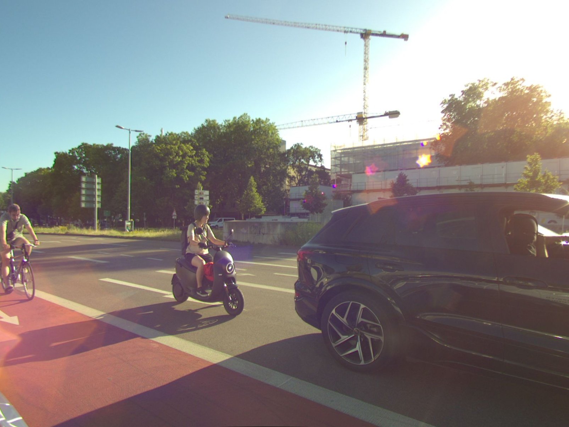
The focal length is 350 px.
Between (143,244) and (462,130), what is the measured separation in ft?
164

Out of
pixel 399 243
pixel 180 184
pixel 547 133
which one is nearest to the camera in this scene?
pixel 399 243

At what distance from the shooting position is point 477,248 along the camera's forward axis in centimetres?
278

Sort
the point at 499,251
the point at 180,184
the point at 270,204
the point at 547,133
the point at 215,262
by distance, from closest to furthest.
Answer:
the point at 499,251
the point at 215,262
the point at 547,133
the point at 180,184
the point at 270,204

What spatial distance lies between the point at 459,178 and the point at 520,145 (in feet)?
38.3

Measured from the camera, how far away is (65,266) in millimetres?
10920

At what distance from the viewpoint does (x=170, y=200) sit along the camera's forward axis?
6342 cm

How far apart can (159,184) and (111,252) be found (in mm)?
51076

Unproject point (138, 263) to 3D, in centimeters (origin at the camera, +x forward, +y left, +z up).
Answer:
(1148, 483, -161)

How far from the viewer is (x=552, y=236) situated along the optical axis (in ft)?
11.2

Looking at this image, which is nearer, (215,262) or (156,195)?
(215,262)

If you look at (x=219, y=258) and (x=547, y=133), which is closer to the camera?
(x=219, y=258)

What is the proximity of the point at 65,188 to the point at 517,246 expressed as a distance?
89.9 metres

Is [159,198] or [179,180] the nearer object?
[179,180]

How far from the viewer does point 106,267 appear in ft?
35.6

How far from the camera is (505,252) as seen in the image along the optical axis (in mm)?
2800

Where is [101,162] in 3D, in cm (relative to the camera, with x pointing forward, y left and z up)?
(7288, 3875, 1043)

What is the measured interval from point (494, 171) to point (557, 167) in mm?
5916

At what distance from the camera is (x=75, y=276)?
29.6 ft

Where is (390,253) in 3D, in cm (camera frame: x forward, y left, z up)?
(326, -95, -35)

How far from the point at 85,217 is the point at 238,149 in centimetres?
3434

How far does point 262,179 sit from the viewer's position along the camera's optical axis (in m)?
79.1

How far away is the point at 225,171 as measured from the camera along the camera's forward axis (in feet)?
239
